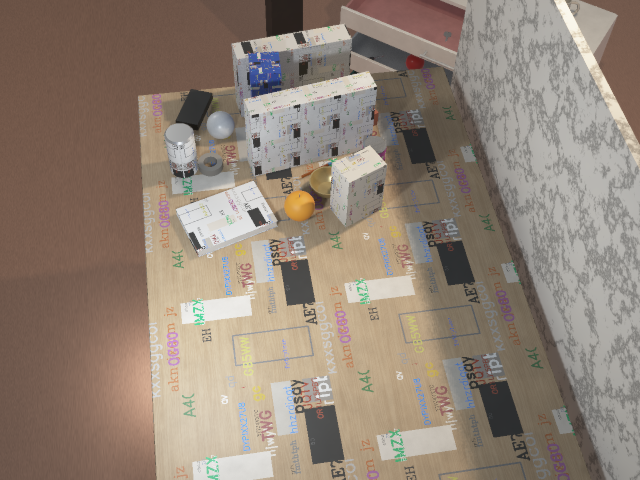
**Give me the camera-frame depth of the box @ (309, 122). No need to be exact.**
about 1.9 metres

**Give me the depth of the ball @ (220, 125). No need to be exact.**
about 2.0 metres

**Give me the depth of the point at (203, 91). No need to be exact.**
about 2.1 metres

